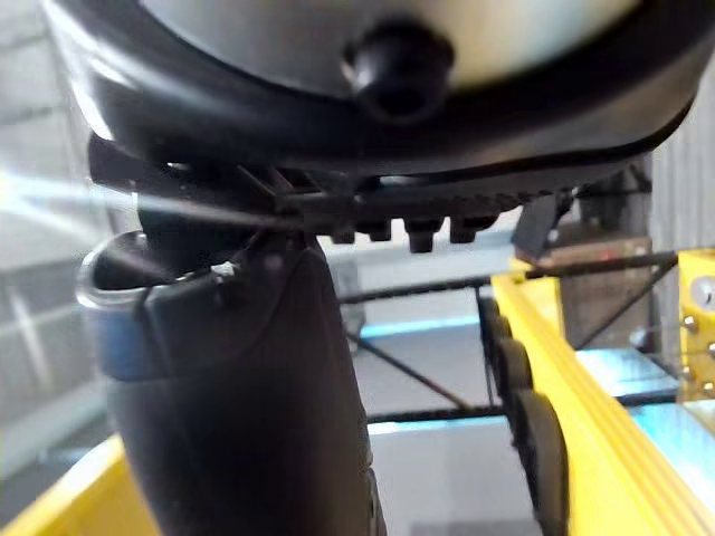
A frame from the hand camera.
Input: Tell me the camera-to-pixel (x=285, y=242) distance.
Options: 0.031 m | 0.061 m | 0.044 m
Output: 0.061 m
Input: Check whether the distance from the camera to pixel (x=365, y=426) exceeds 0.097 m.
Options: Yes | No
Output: No
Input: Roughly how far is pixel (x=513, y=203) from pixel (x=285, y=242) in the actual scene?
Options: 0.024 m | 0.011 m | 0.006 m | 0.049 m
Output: 0.049 m
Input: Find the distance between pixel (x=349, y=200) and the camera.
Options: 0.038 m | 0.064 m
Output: 0.064 m
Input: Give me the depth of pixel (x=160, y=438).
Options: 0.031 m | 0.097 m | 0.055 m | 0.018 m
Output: 0.055 m
